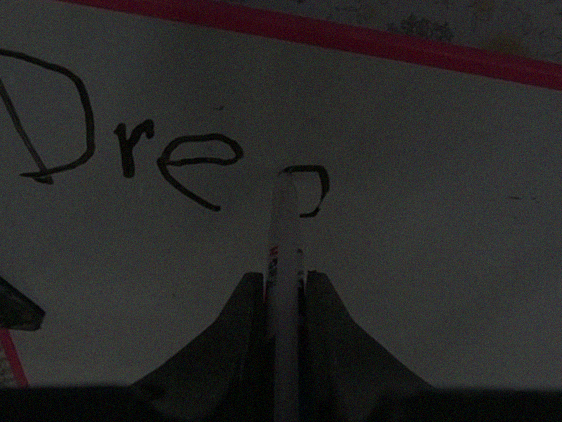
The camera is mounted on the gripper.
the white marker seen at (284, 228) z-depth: 14.5 centimetres
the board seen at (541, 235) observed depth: 19.9 centimetres
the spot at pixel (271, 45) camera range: 15.6 centimetres
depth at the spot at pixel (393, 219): 19.8 centimetres
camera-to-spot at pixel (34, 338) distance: 27.2 centimetres
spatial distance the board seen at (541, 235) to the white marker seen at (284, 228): 10.6 centimetres
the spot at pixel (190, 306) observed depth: 24.3 centimetres
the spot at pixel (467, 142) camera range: 17.4 centimetres
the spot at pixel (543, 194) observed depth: 18.6 centimetres
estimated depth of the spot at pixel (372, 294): 22.7 centimetres
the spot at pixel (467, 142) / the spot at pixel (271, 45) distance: 6.7 centimetres
